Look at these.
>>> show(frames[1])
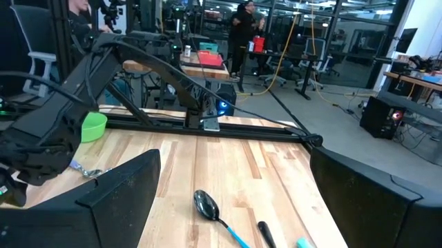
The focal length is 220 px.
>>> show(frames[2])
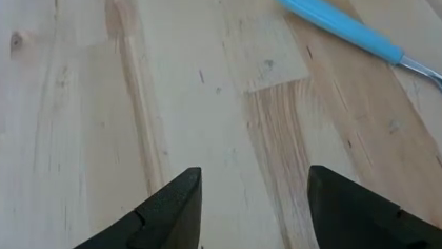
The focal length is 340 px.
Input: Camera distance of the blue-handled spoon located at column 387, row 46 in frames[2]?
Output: Looks like 0.6 feet.
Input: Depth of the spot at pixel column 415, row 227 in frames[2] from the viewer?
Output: About 0.2 feet.
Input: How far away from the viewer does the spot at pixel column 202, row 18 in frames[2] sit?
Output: 0.7 feet from the camera.
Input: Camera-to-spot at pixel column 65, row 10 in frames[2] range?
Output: The camera is 0.8 feet from the spot at pixel column 65, row 10 in frames[2].
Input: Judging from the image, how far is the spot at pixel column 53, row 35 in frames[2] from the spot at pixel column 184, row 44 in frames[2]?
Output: I get 0.3 feet.
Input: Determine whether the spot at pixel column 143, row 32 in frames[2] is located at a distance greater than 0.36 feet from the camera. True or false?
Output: true
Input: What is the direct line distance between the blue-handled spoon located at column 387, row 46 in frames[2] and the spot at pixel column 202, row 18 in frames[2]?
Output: About 0.4 feet apart.
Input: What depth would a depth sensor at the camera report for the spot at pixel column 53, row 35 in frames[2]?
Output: Looks like 0.7 feet.
